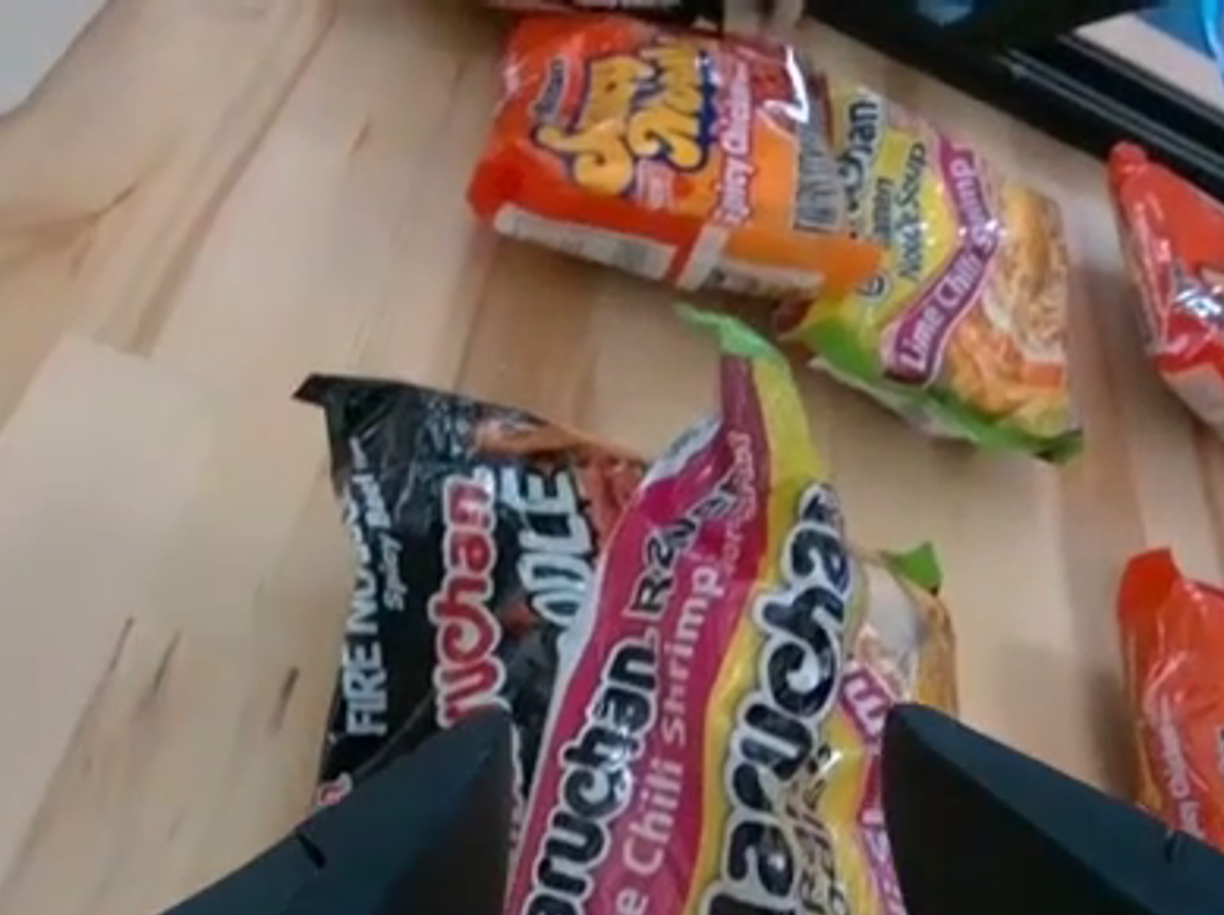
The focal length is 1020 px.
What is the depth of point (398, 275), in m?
0.308
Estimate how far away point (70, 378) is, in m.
0.250
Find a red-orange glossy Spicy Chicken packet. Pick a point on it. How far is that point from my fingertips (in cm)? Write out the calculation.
Where the fingertips would meet: at (695, 753), depth ≈ 11.0 cm
Red-orange glossy Spicy Chicken packet: at (659, 171), depth ≈ 30.3 cm
Ahead = object depth − fingertip depth = 30.3 − 11.0 = 19.3 cm
Right of the fingertips ≈ 0.7 cm
Down from the fingertips ≈ -14.0 cm
Distance = √(ahead² + right² + down²) = √(19.3² + 0.7² + (-14.0)²) = 23.9 cm
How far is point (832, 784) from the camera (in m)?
0.143
